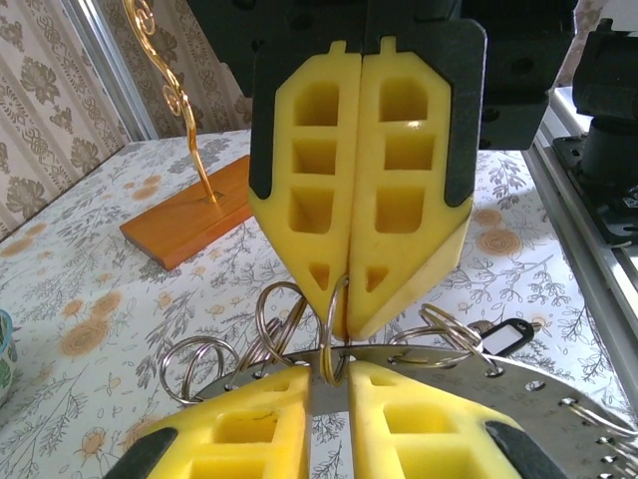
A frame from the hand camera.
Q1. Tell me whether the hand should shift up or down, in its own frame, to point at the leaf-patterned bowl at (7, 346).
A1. down

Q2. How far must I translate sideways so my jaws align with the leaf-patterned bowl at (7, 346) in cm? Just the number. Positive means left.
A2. 24.7

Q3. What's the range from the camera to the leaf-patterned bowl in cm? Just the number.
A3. 29.8

